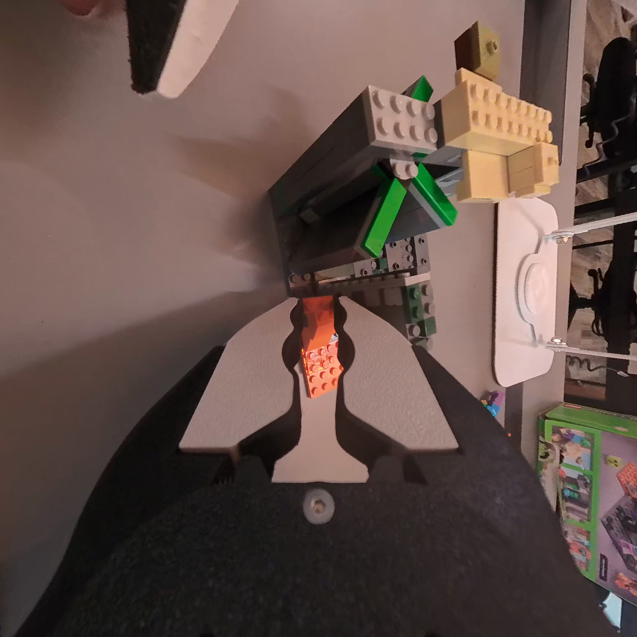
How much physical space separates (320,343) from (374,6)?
0.242 meters

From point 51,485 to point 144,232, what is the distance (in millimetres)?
112

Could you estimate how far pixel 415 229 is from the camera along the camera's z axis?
13.5 cm

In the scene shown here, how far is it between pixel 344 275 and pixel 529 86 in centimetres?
38.3

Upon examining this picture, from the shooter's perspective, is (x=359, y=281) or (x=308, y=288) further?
(x=308, y=288)

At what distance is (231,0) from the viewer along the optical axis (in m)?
0.060

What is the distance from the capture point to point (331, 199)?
12.6 centimetres

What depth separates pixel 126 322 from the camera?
0.396 ft

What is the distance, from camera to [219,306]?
0.465 ft

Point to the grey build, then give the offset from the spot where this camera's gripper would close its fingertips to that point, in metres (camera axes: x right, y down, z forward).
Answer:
(330,193), offset (0.005, -0.048, -0.023)

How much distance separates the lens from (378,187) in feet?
0.360

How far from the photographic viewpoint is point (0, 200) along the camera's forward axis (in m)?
0.099

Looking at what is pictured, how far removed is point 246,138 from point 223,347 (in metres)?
0.121

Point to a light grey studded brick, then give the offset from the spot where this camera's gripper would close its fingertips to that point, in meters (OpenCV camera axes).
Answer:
(403, 120), offset (0.029, -0.059, -0.053)

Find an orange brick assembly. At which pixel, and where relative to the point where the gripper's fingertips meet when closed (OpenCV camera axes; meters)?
[320,365], offset (0.001, 0.039, 0.028)

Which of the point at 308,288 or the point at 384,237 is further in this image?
the point at 308,288

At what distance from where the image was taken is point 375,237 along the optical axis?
100mm

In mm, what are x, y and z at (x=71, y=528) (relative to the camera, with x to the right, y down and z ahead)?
(-104, 89, 113)

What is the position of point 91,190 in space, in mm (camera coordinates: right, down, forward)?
(-96, -54, 113)
